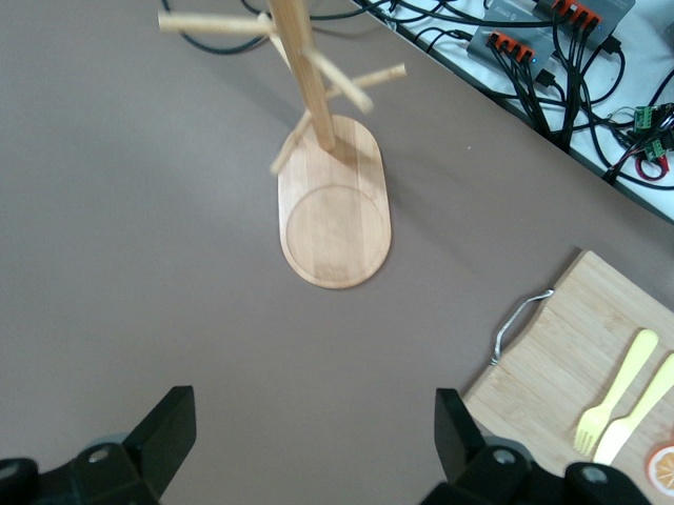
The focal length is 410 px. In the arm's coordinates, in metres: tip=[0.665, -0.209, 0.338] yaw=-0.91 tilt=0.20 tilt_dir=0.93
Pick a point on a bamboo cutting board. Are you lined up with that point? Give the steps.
Bamboo cutting board: pixel (558, 368)
Where the gripper would land: (347, 335)
Gap right in the image ≈ 0.245 m
Gap up in the image ≈ -0.041 m
Image right, in the arm's axes = (cos(yaw), sin(yaw)) = (cos(-0.91), sin(-0.91)) = (0.614, -0.790)
Image up, in the arm's axes = (-sin(yaw), cos(yaw)) = (0.790, 0.614)
Move = gap right * image right + gap up * image up = 0.245 * (0.614, -0.790) + (-0.041) * (0.790, 0.614) = (0.118, -0.219) m
New position = tip + move = (0.665, -0.209) + (0.118, -0.219) = (0.783, -0.428) m
Length of the move = sqrt(0.118^2 + (-0.219)^2) = 0.249 m
Lined up (within 0.02 m)? 0.249 >= 0.02, so no
